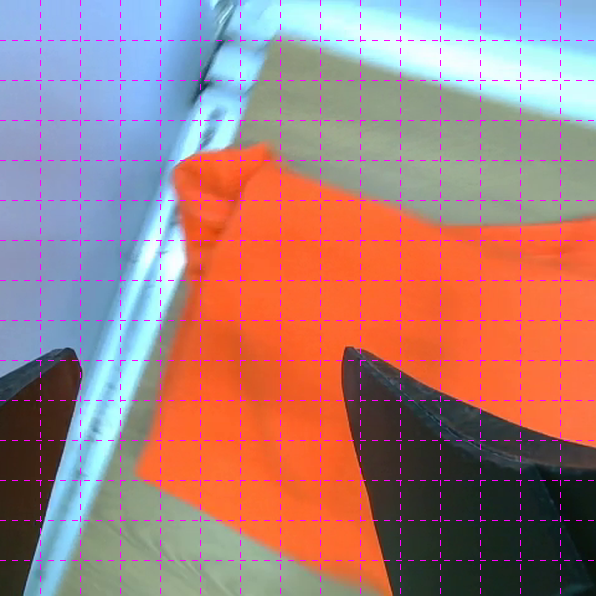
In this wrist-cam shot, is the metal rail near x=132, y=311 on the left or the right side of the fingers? The answer is left.
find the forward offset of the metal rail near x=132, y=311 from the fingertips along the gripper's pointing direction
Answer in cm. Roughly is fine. About 12 centimeters along the axis.
